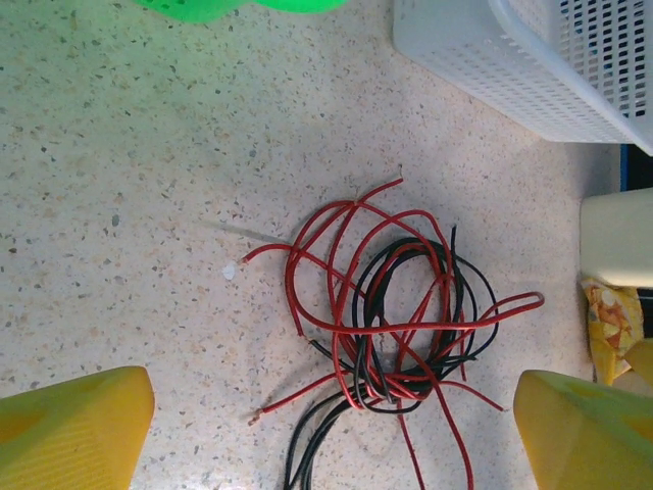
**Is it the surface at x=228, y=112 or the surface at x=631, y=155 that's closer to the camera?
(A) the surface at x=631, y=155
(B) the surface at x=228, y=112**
(B) the surface at x=228, y=112

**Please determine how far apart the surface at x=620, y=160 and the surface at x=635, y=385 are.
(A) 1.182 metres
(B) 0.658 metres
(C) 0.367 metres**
(C) 0.367 metres

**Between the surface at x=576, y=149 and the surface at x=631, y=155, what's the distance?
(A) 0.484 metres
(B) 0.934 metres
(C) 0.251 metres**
(C) 0.251 metres

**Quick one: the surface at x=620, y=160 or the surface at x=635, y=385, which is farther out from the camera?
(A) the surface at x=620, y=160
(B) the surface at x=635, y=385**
(A) the surface at x=620, y=160

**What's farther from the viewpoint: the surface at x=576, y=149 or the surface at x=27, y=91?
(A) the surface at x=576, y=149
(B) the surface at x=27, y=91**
(A) the surface at x=576, y=149

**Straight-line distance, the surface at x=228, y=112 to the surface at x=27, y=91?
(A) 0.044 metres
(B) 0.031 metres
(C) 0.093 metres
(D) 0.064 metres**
(C) 0.093 metres

